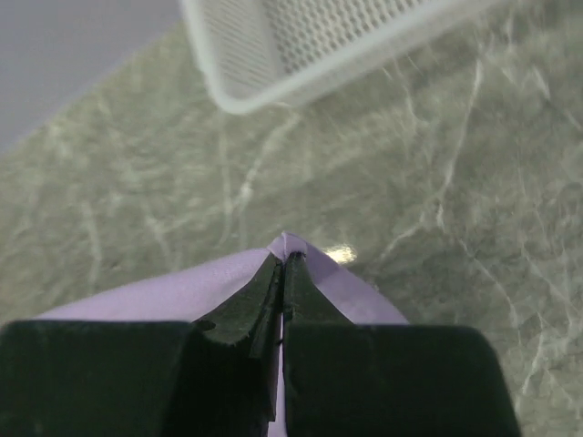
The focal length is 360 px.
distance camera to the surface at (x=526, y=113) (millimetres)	313
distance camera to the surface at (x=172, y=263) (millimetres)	460
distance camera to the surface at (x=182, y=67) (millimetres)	484
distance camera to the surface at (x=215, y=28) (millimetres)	348
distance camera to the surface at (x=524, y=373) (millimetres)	297
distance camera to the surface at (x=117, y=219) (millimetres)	508
